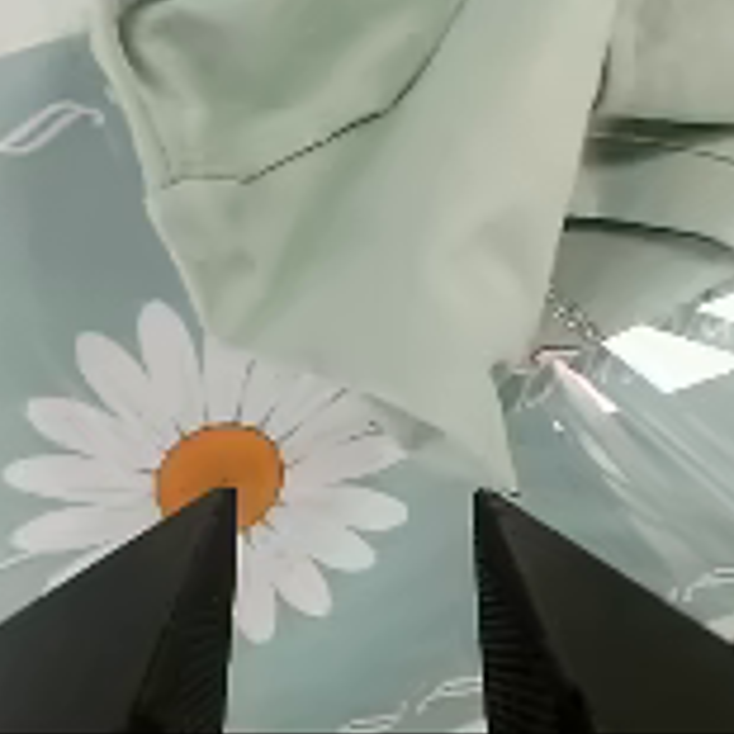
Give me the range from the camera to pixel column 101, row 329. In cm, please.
30.5 centimetres.
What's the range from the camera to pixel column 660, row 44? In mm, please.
321 millimetres.
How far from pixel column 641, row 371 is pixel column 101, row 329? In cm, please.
17.0 centimetres.
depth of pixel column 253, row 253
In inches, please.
12.2 inches.
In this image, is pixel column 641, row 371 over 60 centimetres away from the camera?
No.
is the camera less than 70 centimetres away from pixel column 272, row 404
Yes.
